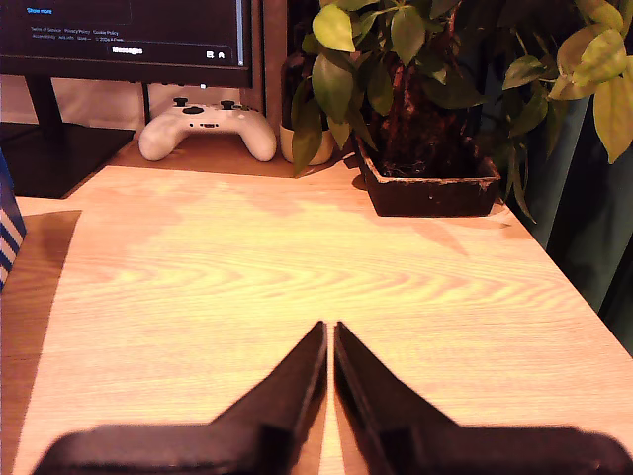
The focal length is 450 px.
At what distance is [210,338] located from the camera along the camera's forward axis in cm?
30.2

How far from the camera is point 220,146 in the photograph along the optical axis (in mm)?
591

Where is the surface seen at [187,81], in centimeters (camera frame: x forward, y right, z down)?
(41.9, -12.5, -14.5)

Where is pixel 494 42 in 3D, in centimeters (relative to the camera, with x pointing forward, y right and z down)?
(39.8, 15.1, -17.2)

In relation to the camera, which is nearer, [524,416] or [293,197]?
[524,416]

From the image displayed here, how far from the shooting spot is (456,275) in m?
0.37

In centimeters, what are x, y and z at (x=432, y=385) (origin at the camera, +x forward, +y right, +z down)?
(27.7, 6.8, 9.1)

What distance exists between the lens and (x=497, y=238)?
1.394 ft

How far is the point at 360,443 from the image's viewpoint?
0.09 meters

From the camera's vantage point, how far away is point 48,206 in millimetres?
441

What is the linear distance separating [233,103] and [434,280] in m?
0.35

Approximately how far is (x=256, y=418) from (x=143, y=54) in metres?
0.41

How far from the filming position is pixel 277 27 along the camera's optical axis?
488mm

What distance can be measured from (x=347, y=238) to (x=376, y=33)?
0.585ft

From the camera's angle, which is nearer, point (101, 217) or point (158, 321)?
point (158, 321)

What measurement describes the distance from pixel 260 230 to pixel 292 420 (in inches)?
13.70

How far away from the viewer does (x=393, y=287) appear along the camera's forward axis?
1.171 ft

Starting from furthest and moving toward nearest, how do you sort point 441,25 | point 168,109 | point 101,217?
point 168,109
point 101,217
point 441,25

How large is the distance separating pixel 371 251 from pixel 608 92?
0.22 metres

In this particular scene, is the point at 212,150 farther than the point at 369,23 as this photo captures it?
Yes

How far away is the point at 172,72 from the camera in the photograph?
1.364ft

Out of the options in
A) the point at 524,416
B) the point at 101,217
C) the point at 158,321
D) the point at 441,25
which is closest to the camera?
the point at 524,416

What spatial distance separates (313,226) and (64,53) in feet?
0.91
